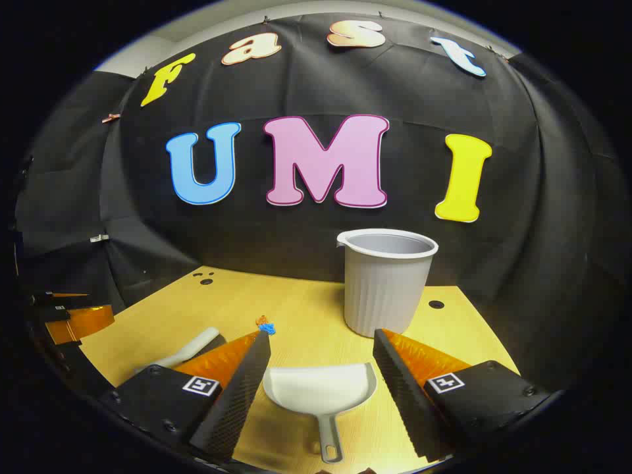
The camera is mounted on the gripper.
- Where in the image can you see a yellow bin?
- Not in frame
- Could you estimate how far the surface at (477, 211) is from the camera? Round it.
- 20 inches
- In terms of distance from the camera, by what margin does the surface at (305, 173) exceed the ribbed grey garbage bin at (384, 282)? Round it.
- 8 inches
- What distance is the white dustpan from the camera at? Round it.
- 11 inches
